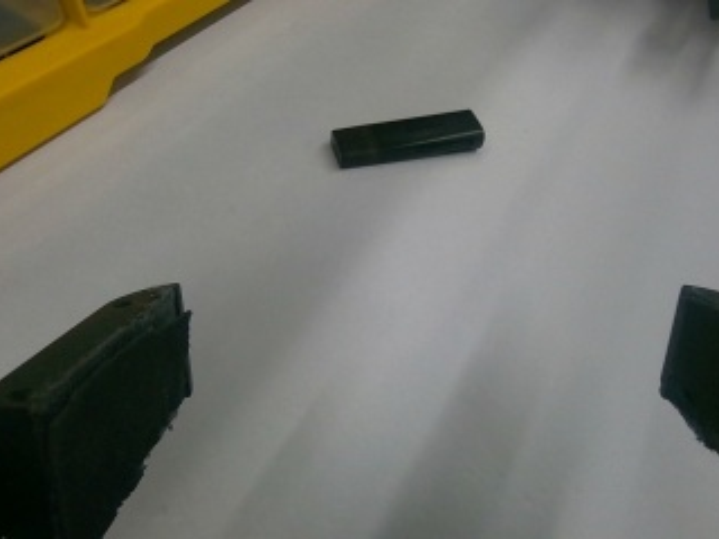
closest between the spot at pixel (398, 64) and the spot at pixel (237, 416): spot at pixel (237, 416)
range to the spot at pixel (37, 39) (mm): 183
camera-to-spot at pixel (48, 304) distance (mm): 153
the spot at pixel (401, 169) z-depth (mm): 196
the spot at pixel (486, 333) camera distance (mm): 158
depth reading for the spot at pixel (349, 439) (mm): 137
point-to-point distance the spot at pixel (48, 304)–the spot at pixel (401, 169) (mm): 131
